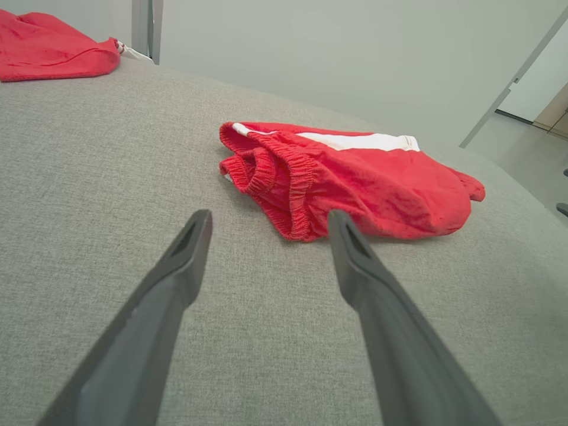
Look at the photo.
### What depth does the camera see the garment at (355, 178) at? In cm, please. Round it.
23 cm

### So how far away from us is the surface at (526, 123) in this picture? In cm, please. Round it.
318 cm

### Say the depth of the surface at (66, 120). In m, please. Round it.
0.23 m

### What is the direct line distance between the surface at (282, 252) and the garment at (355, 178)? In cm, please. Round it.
8 cm

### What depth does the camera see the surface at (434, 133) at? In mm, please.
896 mm

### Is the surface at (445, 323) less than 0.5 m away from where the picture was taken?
Yes

